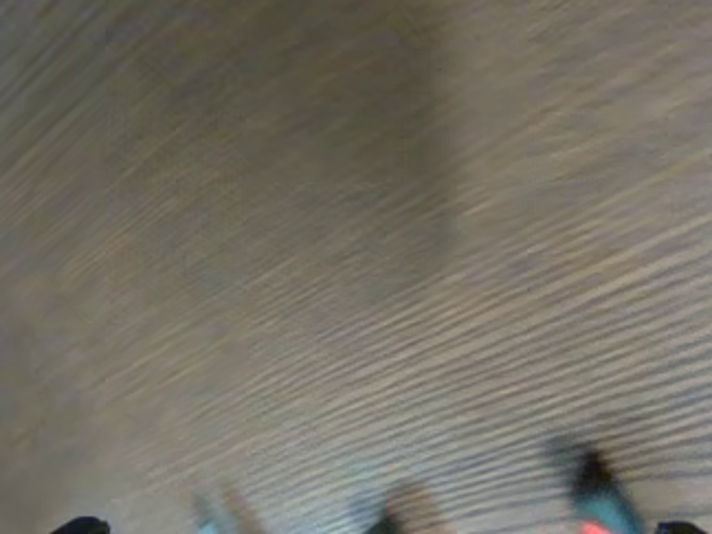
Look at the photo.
How far away does the point at <319, 82> sit from the point where this was shot? Report lengths in inches. Reply in plain English. 6.5 inches.
How far away does the point at <251, 513> sit from the point where this was shot? Report lengths in inches. Reply in plain English. 8.4 inches.
How far away does the point at <234, 515> sit from the point where this was shot? Report lengths in inches. Reply in plain English. 8.5 inches.
